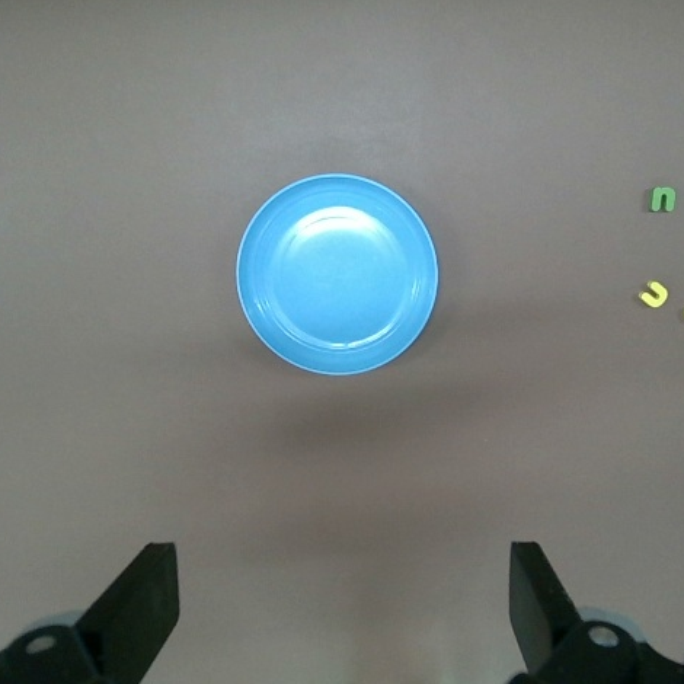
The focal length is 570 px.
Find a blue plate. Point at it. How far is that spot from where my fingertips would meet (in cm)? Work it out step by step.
Where the fingertips would meet: pixel (346, 554), depth: about 16.4 cm
Blue plate: pixel (336, 255), depth: about 56.7 cm
Forward = object depth - fingertip depth = 56.7 - 16.4 = 40.3 cm
Right of the fingertips: about -3.5 cm
Down from the fingertips: about -14.8 cm
Straight-line distance = sqrt(forward^2 + right^2 + down^2) = sqrt(40.3^2 + (-3.5)^2 + (-14.8)^2) = 43.1 cm
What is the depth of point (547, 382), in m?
0.612
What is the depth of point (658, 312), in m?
0.600
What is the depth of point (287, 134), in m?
0.548
